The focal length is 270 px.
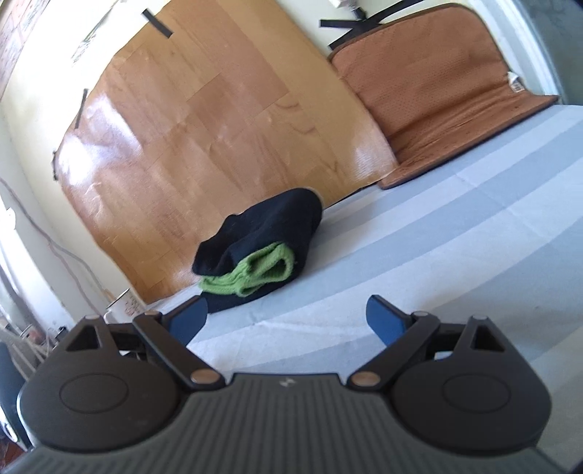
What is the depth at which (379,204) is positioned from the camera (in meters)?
0.329

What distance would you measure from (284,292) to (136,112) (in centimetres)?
49.4

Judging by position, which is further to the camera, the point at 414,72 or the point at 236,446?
the point at 414,72

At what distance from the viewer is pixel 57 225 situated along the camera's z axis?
0.662 m

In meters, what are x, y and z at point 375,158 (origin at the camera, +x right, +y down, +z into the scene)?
(0.147, -0.128, 0.416)

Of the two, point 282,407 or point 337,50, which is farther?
point 337,50

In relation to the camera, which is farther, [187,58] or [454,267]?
[187,58]

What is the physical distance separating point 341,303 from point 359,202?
0.738 feet

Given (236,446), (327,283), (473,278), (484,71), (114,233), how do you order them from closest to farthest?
1. (236,446)
2. (473,278)
3. (327,283)
4. (484,71)
5. (114,233)

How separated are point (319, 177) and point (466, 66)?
0.356 m

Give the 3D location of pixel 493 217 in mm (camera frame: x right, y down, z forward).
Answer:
(154, -13, 159)

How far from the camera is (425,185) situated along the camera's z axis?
0.286 metres

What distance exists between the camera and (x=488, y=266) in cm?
13.0

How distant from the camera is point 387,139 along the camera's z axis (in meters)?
0.409

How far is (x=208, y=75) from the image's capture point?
1.425 ft

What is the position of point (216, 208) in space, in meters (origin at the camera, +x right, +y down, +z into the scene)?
(-0.144, -0.056, 0.549)

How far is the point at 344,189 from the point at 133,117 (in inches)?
18.39

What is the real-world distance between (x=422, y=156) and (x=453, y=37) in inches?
10.11

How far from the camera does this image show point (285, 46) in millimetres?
390

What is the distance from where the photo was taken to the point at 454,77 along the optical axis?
1.124 ft

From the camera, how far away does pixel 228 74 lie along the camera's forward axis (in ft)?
1.409

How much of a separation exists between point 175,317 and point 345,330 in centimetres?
11.3

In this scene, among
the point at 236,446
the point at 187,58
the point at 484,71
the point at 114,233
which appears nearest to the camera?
the point at 236,446
